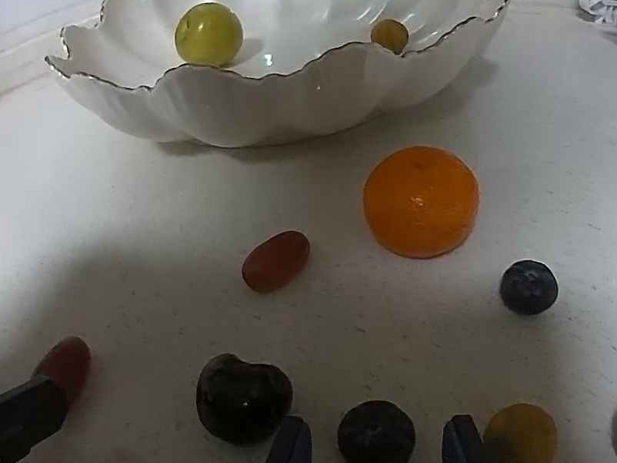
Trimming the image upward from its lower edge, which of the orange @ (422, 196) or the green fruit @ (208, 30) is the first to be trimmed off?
the orange
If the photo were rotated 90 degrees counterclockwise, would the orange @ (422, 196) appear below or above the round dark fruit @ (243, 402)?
above
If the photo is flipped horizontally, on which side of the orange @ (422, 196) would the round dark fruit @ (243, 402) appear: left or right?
right
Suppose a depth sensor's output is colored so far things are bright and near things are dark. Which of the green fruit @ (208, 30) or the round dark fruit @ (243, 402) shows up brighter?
the green fruit
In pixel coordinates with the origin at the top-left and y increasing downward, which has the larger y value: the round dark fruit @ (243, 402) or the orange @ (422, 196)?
the round dark fruit
